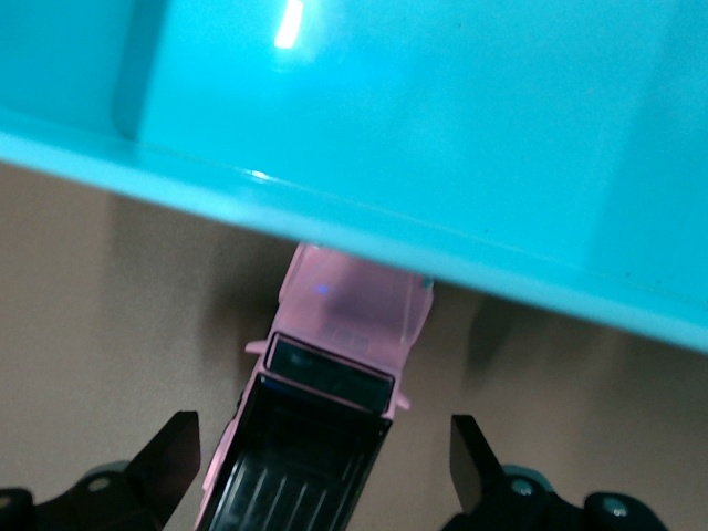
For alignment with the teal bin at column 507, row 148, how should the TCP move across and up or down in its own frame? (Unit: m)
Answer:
right 0.070 m, then up 0.105 m
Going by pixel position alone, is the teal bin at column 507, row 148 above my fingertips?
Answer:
yes
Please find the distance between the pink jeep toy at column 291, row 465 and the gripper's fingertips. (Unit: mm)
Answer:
37 mm
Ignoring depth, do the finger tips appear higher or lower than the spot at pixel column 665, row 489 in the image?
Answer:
higher
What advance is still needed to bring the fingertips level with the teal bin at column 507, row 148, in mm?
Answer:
16 mm
